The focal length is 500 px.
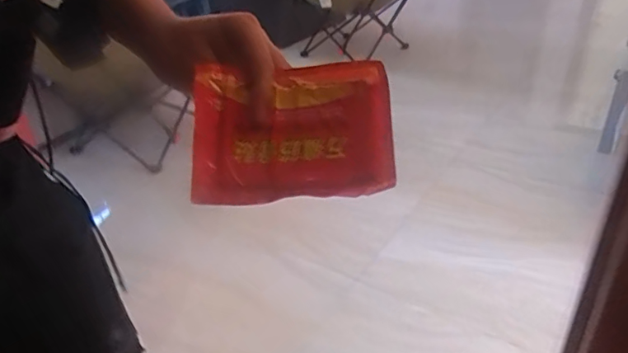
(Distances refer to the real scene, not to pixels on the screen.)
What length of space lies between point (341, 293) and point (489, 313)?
1.284 ft

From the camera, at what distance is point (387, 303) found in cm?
134.3

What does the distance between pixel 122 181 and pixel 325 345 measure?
3.423ft

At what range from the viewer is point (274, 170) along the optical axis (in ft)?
1.086

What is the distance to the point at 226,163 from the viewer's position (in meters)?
0.330

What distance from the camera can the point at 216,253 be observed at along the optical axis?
4.805 ft

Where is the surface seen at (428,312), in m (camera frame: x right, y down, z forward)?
(0.303, 0.357, 1.303)

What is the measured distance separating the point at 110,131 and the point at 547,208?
61.84 inches

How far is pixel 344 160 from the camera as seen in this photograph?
1.068 feet

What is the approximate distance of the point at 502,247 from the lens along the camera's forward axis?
1.479m

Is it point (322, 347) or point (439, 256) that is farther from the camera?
point (439, 256)

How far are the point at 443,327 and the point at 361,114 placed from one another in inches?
41.76

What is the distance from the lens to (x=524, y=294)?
130.5 cm

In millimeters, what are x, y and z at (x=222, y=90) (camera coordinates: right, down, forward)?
(-63, -59, 342)

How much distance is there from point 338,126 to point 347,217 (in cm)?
133.8

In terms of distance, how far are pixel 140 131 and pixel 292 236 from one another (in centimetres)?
78.5

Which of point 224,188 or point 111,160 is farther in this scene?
point 111,160

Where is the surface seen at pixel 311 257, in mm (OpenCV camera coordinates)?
(-6, 246, 1502)

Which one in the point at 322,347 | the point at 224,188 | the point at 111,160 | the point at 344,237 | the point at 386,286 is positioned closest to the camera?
the point at 224,188

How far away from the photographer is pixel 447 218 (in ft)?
5.333

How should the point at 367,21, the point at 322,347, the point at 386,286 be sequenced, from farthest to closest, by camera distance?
the point at 367,21, the point at 386,286, the point at 322,347

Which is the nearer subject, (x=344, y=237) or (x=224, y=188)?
(x=224, y=188)

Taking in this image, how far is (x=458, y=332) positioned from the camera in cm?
123.6
